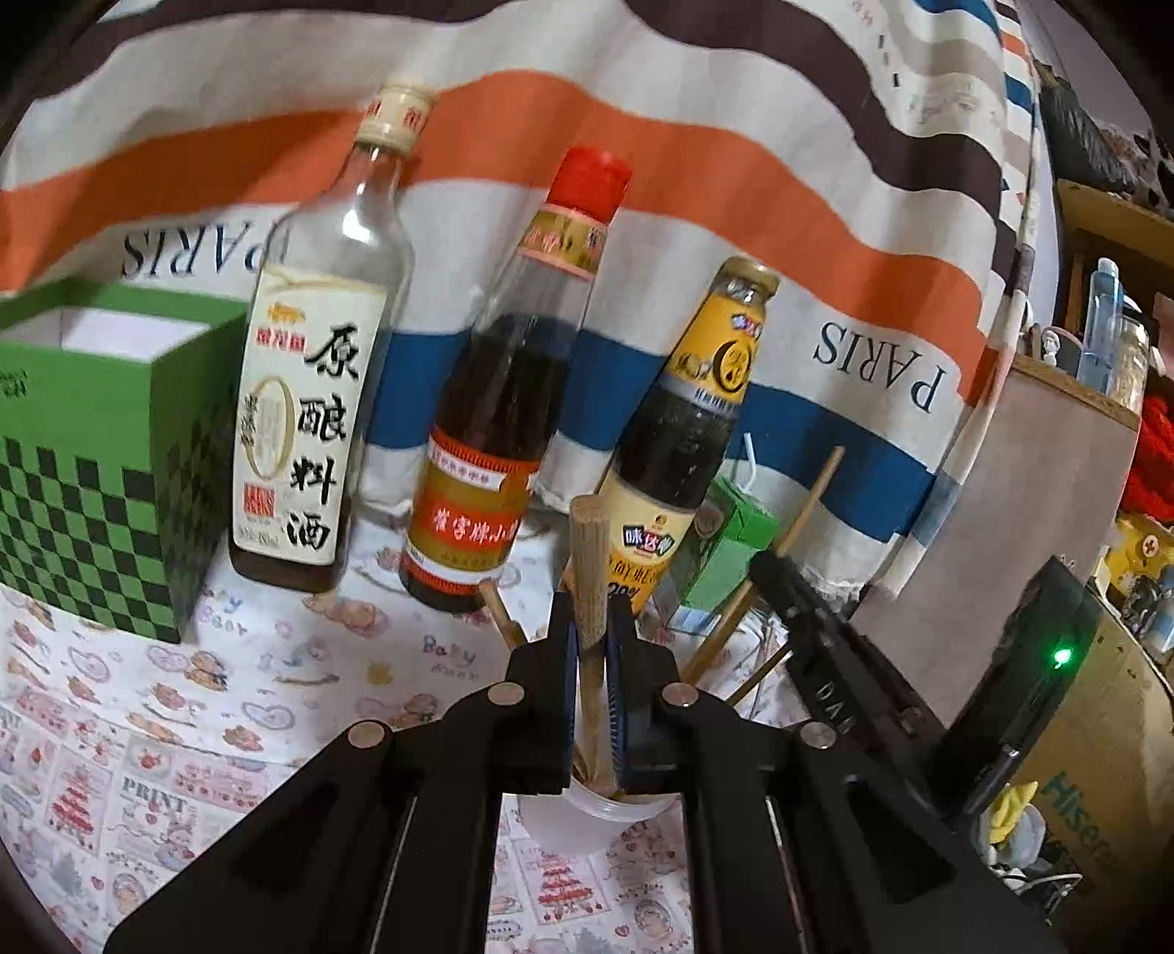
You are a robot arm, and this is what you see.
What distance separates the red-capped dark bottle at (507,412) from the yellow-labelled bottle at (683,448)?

My estimate is 9.8 centimetres.

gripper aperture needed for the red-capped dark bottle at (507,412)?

Maybe 5.4 centimetres.

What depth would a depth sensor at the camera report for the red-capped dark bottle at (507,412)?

The depth is 20.9 centimetres.

